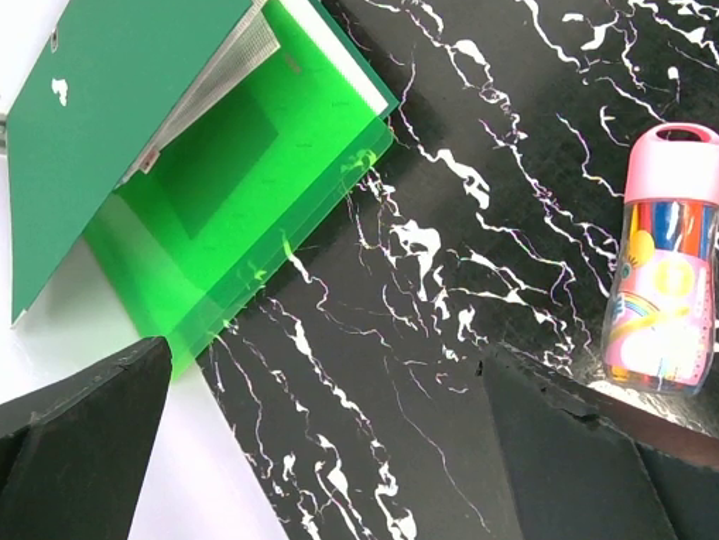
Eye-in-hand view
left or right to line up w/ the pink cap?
right
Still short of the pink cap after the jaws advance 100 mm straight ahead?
yes
